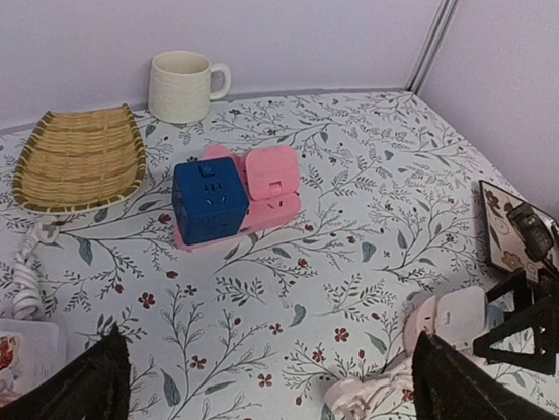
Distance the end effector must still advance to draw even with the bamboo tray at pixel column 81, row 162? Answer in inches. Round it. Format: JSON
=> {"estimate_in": 12}
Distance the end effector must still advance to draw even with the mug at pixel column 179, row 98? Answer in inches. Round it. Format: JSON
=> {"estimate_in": 17}
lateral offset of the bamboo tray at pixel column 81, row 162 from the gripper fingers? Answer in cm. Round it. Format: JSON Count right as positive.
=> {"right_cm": -25}
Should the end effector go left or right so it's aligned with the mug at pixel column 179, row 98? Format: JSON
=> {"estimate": "left"}
